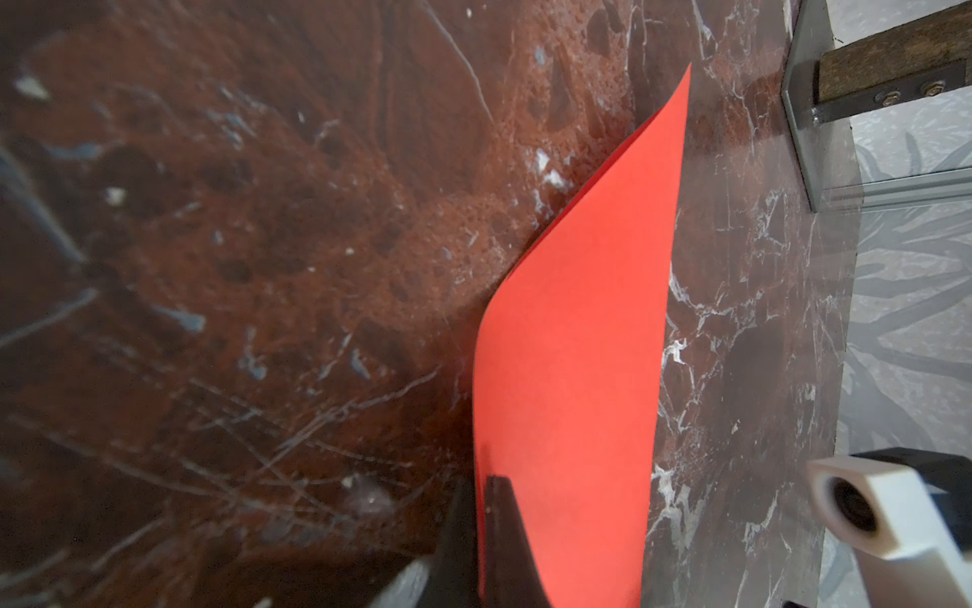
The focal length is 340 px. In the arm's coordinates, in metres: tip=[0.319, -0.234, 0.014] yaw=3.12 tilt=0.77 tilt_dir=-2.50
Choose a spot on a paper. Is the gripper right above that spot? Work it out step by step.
Paper: pixel (572, 330)
Going straight down, the gripper lands at: (471, 484)
Gap right in the picture: about 0.036 m
Gap up in the picture: about 0.040 m
Picture right, in the arm's axes = (cos(yaw), sin(yaw)) = (cos(3.12), sin(3.12)) = (-1.000, 0.022)
Picture up, in the arm's axes = (-sin(yaw), cos(yaw)) = (-0.022, -1.000)
Move = gap right * picture right + gap up * picture up = 0.036 * (-1.000, 0.022) + 0.040 * (-0.022, -1.000) = (-0.037, -0.039) m
Target = tip + move = (0.319, -0.234) + (-0.037, -0.039) = (0.282, -0.273) m
Length of the move = sqrt((-0.037)^2 + (-0.039)^2) = 0.054 m
Lined up (within 0.02 m)? 0.054 >= 0.02, so no
